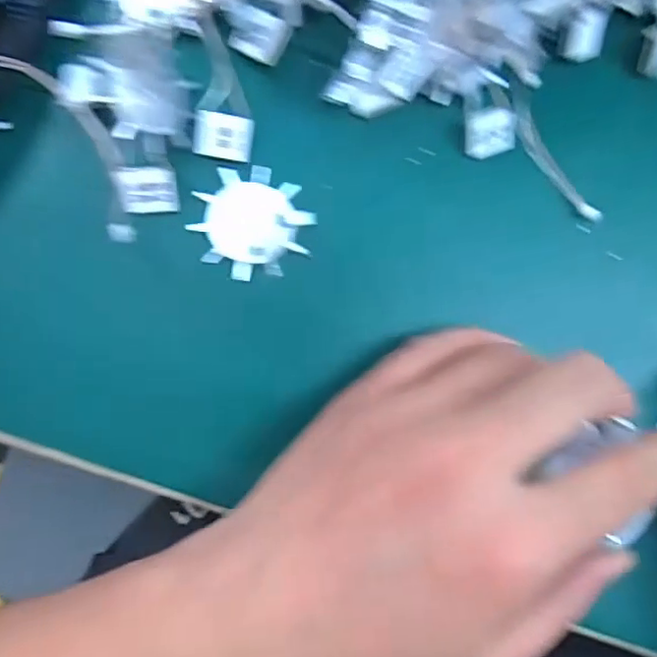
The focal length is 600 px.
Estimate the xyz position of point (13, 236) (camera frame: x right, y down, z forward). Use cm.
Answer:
(-11.9, -3.5, 22.8)

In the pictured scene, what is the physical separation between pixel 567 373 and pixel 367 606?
87mm

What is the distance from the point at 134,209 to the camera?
0.217 metres

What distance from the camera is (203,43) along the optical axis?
8.64 inches

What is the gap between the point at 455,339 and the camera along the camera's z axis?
21.7cm

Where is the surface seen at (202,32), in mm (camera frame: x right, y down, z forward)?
(-46, -107, 218)

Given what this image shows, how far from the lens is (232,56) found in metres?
0.221

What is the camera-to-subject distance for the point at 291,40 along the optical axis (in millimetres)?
226

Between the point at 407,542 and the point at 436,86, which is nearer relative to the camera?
the point at 407,542

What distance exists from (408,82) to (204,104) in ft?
0.242

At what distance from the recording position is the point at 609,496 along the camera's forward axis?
0.166 m

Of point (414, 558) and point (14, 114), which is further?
point (14, 114)

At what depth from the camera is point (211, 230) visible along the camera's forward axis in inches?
8.66

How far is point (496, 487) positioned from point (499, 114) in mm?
139

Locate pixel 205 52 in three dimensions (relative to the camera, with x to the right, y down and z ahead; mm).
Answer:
(-45, -101, 220)

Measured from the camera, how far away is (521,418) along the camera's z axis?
17.1cm

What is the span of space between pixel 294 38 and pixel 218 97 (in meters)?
0.037

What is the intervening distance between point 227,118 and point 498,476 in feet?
0.500

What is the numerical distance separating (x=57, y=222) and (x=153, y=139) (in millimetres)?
53

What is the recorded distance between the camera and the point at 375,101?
0.224m

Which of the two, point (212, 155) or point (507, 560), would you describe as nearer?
point (507, 560)
